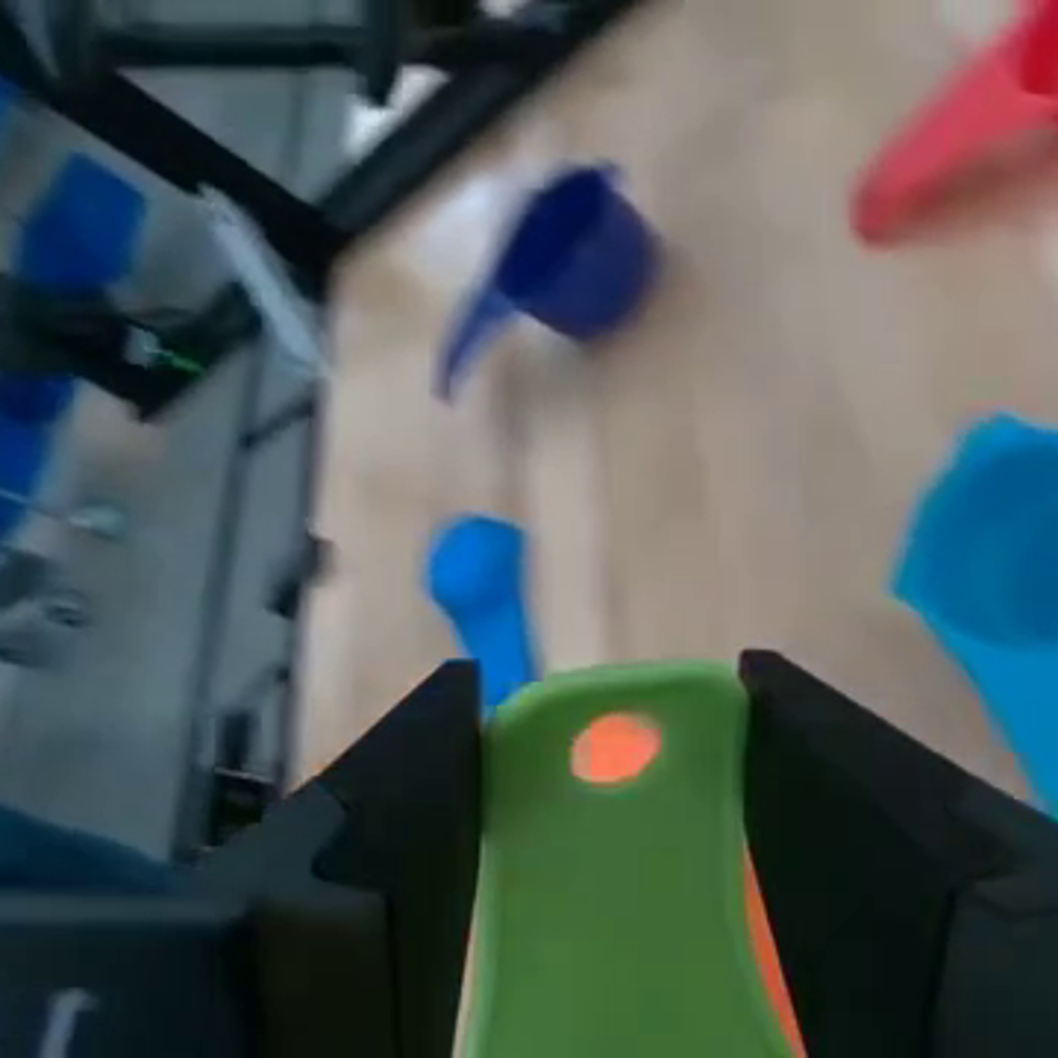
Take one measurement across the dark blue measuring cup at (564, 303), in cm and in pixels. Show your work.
True size ≈ 6.8 cm
Endpoints: (497, 262), (609, 331)
Size in pixels = √((609 − 497)² + (331 − 262)²) = 132 px
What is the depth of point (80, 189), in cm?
350.7
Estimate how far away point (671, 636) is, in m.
0.37
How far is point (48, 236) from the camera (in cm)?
338.0
